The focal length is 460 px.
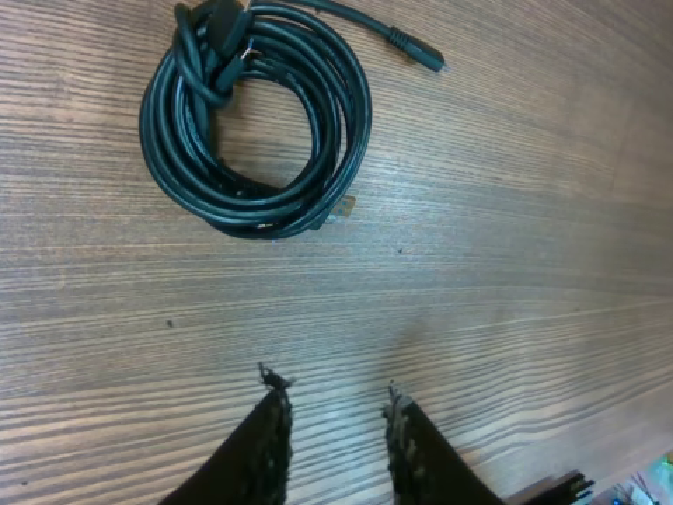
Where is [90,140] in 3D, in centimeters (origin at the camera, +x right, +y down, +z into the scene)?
(-11.0, -5.0, 20.4)

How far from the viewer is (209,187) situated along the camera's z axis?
8.08 inches

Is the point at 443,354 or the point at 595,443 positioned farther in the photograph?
the point at 595,443

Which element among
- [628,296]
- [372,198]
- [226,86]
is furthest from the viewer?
[628,296]

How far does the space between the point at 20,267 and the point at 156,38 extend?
0.119m

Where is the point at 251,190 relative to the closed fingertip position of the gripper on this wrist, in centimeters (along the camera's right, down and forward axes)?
(-4.1, -6.4, 12.2)

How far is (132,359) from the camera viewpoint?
23.6 cm

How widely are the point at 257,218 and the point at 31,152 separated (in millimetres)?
98

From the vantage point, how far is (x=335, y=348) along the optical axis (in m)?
0.306

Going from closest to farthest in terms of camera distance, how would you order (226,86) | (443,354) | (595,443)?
(226,86), (443,354), (595,443)

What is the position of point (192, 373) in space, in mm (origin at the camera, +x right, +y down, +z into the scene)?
(-80, 68, 256)

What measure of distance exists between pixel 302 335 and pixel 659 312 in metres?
0.540

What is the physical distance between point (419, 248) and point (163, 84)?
0.657 ft

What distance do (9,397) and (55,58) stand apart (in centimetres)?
15.3

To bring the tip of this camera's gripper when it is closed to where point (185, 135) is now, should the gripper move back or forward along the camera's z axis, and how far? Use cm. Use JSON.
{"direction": "forward", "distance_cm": 10.9}

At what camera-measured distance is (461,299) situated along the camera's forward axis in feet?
1.196

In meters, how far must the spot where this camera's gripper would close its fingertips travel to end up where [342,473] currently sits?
0.276

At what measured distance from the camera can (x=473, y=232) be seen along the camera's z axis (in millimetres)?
354

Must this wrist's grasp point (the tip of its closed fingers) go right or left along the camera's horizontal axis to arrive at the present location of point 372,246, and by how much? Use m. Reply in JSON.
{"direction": "right", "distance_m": 0.023}

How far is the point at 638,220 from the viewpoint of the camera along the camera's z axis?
496 mm

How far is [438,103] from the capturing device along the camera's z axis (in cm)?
30.5

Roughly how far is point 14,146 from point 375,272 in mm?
208

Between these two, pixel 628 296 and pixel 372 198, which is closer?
pixel 372 198

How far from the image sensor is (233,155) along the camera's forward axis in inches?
9.44

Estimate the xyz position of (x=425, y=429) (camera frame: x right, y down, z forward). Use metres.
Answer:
(0.015, 0.030, 0.075)

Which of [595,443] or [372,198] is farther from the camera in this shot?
[595,443]

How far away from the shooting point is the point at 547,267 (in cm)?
42.0
